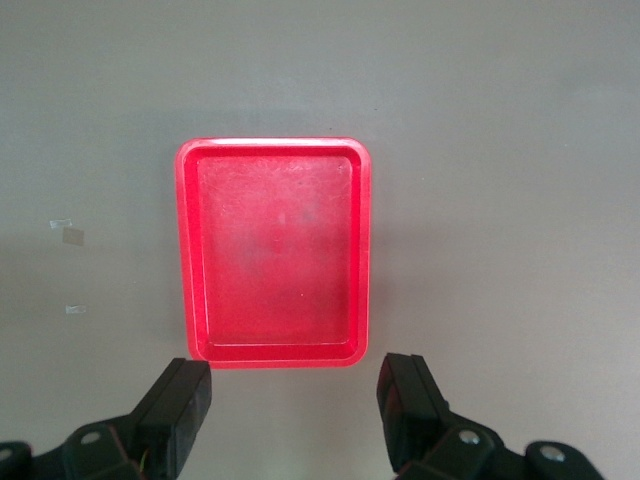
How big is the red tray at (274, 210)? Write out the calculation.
Actual size: about 33.1 cm
Edges: (272, 138), (275, 366)
Apparent size = sqrt((275 - 272)^2 + (366 - 138)^2) = 228 px
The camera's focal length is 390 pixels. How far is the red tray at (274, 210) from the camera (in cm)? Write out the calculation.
Distance = focal length * actual size / apparent size = 390 * 33.1 / 228 = 56.6 cm
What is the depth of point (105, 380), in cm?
60.4
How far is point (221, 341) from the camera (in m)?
0.595
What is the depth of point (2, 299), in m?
0.574
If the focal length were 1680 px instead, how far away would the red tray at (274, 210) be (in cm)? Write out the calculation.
Distance = focal length * actual size / apparent size = 1680 * 33.1 / 228 = 243.9 cm
